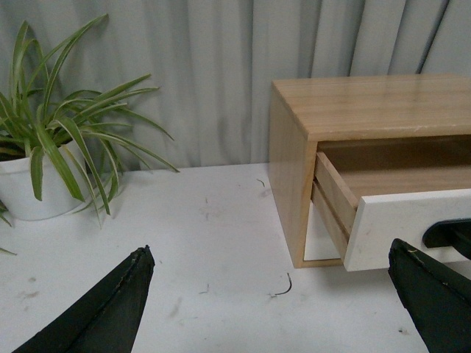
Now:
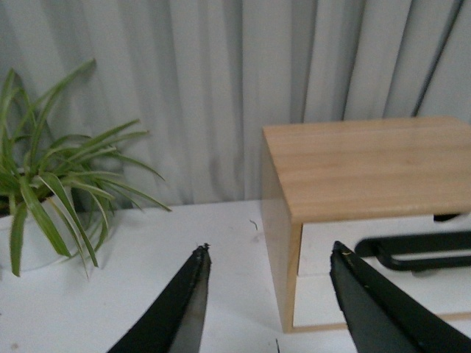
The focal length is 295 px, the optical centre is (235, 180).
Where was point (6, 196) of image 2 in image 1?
[20, 144]
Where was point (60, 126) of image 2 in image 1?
[72, 82]
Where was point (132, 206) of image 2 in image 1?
[139, 167]
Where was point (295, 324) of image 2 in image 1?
[306, 258]
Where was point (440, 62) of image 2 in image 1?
[443, 19]
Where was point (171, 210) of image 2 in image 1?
[178, 171]
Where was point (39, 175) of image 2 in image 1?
[55, 119]
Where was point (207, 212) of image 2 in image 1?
[214, 172]
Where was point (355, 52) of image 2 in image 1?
[361, 10]
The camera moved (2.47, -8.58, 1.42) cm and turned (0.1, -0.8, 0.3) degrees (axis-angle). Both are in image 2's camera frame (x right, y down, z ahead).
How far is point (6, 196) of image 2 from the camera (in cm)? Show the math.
Match in image 1: (20, 144)
Lens distortion: small
With the camera's turn undone = (20, 144) rotated by (-0.1, 0.8, -0.3) degrees = (26, 146)
Parallax in y = 146 − 196 = -50 px
Pixels from centre = 146 − 180 = -34 px
Depth = (focal length × move down − pixels from centre × move ahead) ÷ parallax = (295 × (-8.58) − (-34) × 1.42) ÷ (-50) = (-2531.1 − (-48.28)) ÷ (-50) = -2482.82 ÷ (-50) = 49.7 cm
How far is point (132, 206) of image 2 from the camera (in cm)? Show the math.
Match in image 1: (139, 167)
Lens distortion: small
With the camera's turn undone = (139, 167) rotated by (-0.1, 0.8, -0.3) degrees = (143, 168)
Parallax in y = 168 − 206 = -38 px
Pixels from centre = 168 − 180 = -12 px
Depth = (focal length × move down − pixels from centre × move ahead) ÷ parallax = (295 × (-8.58) − (-12) × 1.42) ÷ (-38) = (-2531.1 − (-17.04)) ÷ (-38) = -2514.06 ÷ (-38) = 66.2 cm
